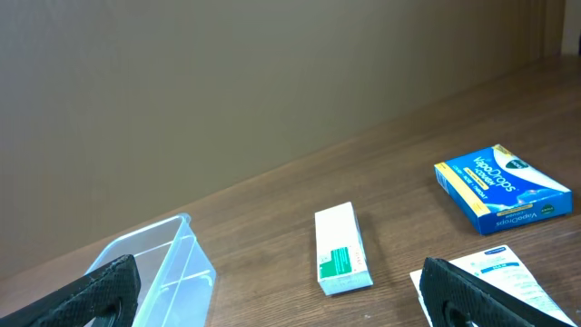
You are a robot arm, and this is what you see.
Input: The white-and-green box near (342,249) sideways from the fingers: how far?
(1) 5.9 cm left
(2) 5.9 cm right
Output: 2
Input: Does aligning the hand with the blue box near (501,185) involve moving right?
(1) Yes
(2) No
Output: 1
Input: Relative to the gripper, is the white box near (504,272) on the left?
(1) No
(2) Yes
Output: 1
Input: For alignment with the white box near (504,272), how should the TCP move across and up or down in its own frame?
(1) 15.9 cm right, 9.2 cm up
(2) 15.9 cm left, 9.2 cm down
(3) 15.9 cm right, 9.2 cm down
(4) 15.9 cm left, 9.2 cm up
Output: 3
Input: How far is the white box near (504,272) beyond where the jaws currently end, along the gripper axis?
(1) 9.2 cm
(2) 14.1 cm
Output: 1
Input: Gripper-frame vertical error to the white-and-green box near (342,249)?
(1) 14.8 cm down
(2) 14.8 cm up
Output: 1
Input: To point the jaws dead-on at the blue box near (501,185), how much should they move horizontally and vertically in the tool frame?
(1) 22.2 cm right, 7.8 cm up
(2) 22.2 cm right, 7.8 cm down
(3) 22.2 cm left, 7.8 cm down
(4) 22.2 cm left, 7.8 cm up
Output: 2
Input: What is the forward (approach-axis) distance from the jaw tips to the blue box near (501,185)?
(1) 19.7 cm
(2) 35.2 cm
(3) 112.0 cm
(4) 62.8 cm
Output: 1
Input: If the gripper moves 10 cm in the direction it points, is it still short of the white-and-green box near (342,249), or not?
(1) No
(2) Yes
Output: 2
